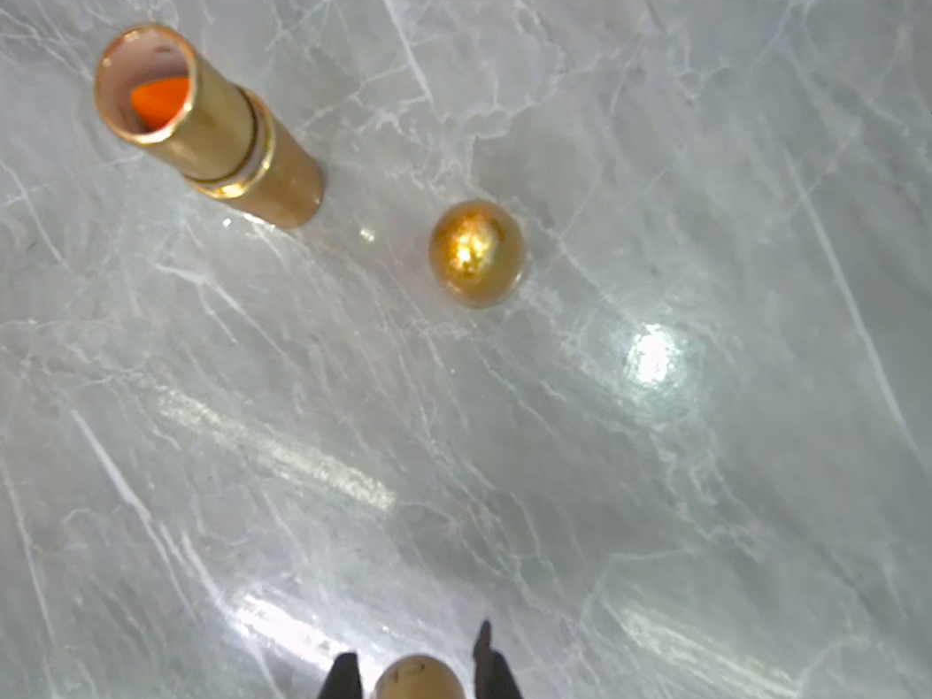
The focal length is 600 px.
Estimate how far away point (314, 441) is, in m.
0.142
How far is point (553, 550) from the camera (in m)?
0.135
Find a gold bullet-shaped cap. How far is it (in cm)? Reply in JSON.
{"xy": [477, 252], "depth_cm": 10.0}
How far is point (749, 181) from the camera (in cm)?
12.9
